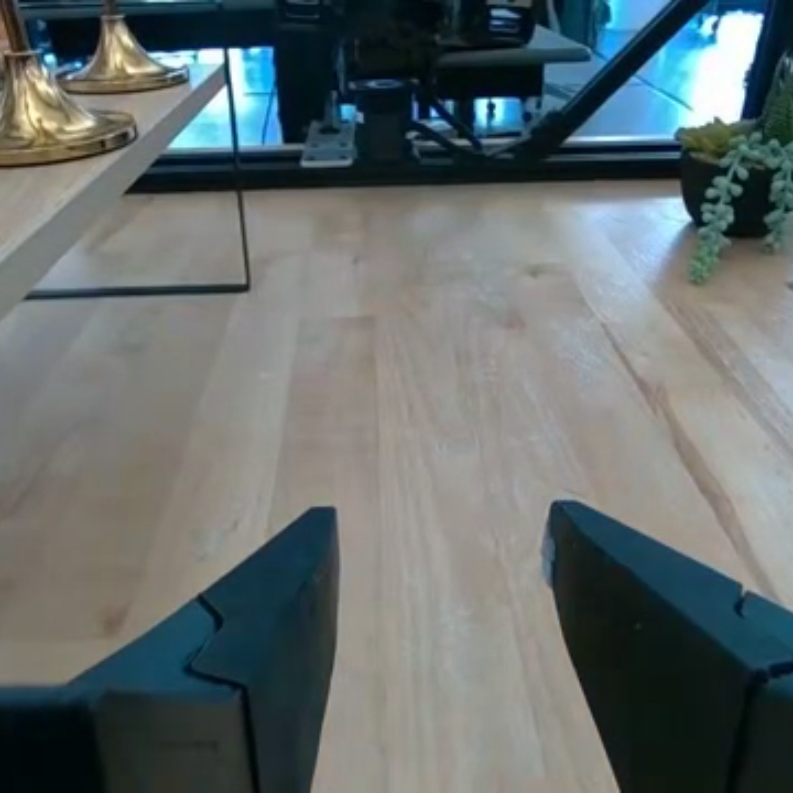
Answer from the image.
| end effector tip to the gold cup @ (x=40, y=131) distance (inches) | 8 |
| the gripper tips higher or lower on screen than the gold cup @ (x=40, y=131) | lower |
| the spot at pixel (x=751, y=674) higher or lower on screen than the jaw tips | lower |
